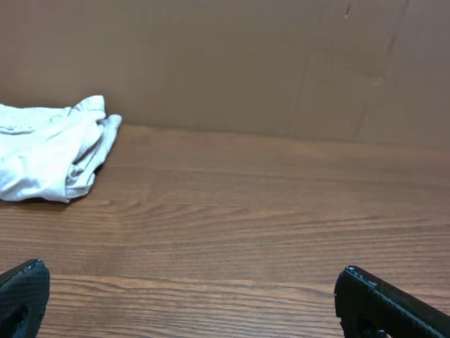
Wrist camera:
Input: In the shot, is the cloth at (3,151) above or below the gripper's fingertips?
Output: Above.
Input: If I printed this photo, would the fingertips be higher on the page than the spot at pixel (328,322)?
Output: Yes.
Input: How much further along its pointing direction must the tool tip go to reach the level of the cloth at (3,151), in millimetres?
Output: Approximately 300 mm.
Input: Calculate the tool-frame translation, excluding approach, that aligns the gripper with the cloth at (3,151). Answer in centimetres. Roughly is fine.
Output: Left by 26 cm, down by 8 cm.
